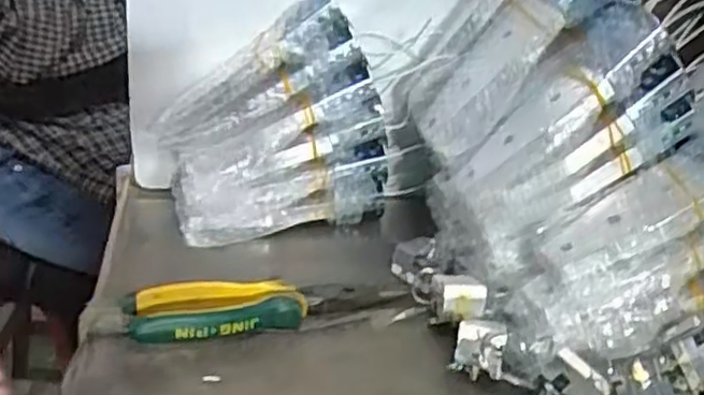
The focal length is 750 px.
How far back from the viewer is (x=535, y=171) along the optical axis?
0.474 m

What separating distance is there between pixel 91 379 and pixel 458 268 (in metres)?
0.254

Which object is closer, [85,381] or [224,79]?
[85,381]

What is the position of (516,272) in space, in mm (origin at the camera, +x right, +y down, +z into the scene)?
(110, 50, 497)

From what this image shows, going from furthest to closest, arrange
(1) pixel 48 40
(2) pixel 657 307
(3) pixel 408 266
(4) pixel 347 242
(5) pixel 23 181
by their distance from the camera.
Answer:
(5) pixel 23 181
(1) pixel 48 40
(4) pixel 347 242
(3) pixel 408 266
(2) pixel 657 307

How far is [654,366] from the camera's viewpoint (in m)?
0.403

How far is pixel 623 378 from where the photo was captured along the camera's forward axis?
1.318ft

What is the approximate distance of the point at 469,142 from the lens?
52.9 centimetres

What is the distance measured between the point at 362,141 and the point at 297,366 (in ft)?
0.672

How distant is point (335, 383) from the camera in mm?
454

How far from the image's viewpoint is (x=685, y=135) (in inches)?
19.09

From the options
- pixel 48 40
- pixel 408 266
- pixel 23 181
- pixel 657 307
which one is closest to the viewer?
pixel 657 307

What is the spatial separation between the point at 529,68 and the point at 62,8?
0.679m

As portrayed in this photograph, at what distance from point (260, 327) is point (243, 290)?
3.0cm

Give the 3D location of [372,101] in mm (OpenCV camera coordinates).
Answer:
(16, -74, 579)

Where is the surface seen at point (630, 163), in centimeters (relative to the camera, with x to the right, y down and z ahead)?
(18.3, -2.2, 48.4)

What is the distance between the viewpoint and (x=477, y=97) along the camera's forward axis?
0.535 m

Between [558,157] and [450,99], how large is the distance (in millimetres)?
109

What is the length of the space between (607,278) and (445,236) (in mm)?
154

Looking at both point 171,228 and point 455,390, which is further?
point 171,228

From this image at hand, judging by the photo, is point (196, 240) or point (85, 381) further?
point (196, 240)

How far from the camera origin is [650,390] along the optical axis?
0.396 m

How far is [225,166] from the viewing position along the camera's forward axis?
56.3cm
